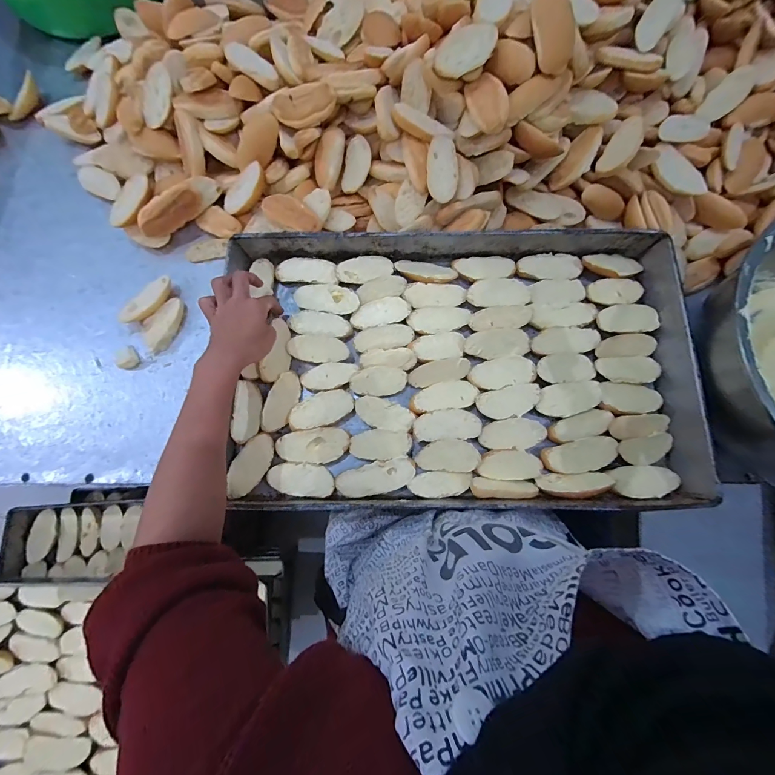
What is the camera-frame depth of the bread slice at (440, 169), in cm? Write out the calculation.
Edge pixels: (442, 134), (442, 204)
True size across the view ≈ 9.6 cm
Apparent size = 204 - 134 = 70 px
Focal length ≈ 340 px
Depth = focal length · true size / apparent size = 340 · 9.6 / 70 = 46.6 cm
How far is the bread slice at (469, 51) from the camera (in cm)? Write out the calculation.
Edge pixels: (433, 65), (497, 31)
True size across the view ≈ 9.3 cm
Apparent size = √((497 - 433)² + (65 - 31)²) = 72 px
Depth = focal length · true size / apparent size = 340 · 9.3 / 72 = 43.9 cm
